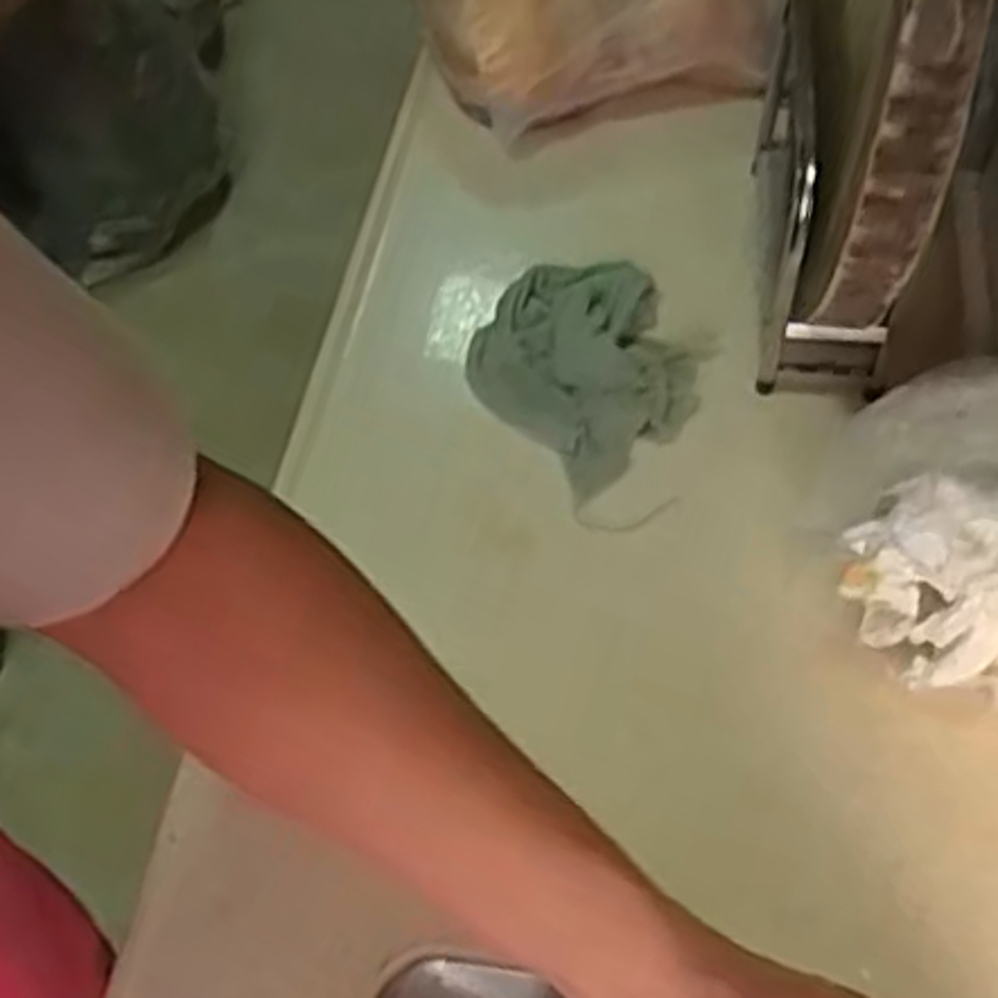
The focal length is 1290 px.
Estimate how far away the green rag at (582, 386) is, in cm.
82.6
